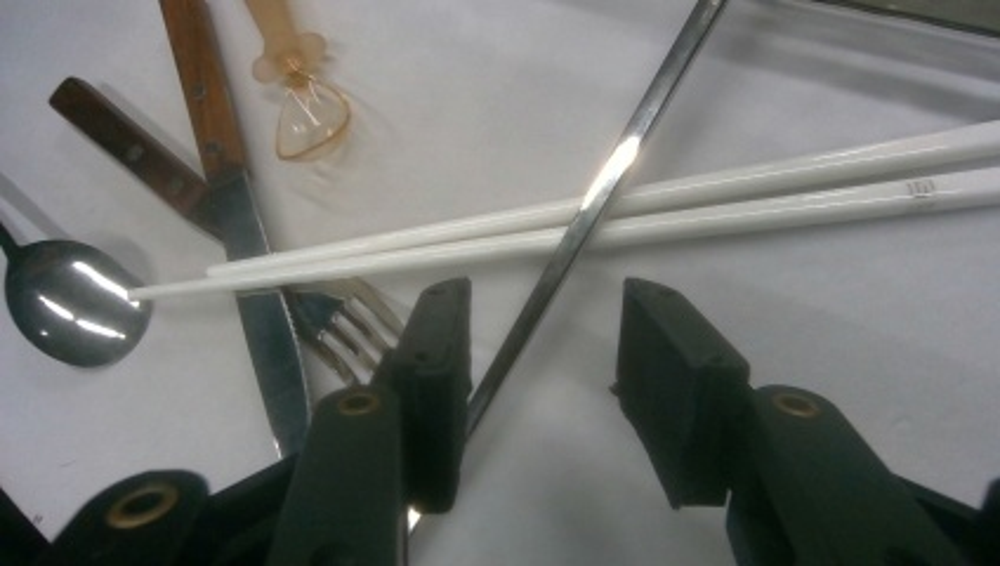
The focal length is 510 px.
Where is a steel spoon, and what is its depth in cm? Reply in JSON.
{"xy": [74, 310], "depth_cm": 16.6}
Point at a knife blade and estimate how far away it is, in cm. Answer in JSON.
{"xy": [267, 319], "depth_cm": 14.7}
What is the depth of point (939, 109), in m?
0.125
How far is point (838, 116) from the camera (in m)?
0.131
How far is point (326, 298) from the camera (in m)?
0.150
